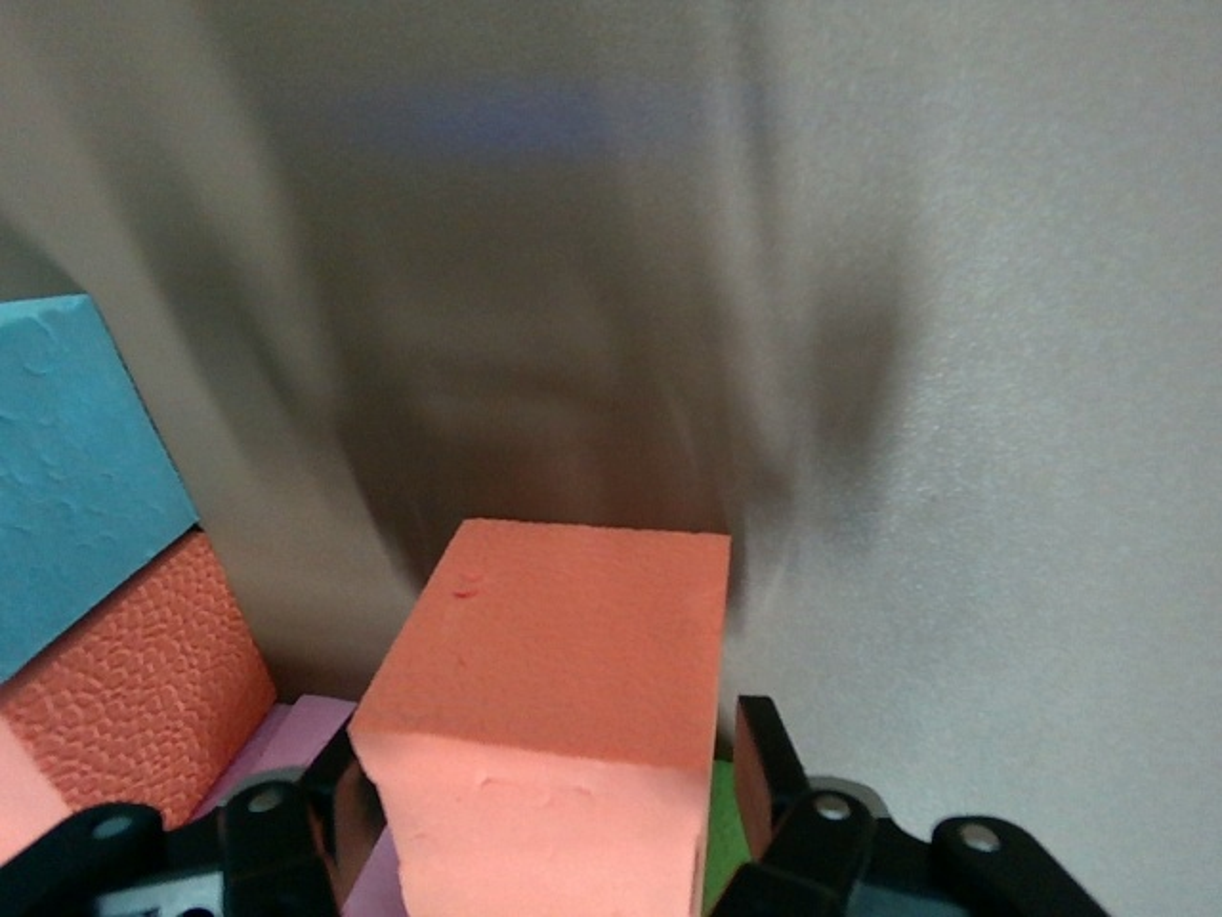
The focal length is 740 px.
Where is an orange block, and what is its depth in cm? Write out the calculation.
Position in the image: (537, 717)
Edge pixels: (357, 711), (713, 735)
Size in pixels = √((713 - 357)² + (735 - 711)²) = 357 px
Real size ≈ 5.7 cm
Depth = focal length × real size / size in pixels = 740 × 5.7 / 357 = 11.8 cm
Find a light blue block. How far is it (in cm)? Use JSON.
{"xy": [96, 501], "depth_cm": 15.8}
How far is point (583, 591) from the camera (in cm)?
14.3
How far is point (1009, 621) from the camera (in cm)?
15.6
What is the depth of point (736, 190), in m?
0.122
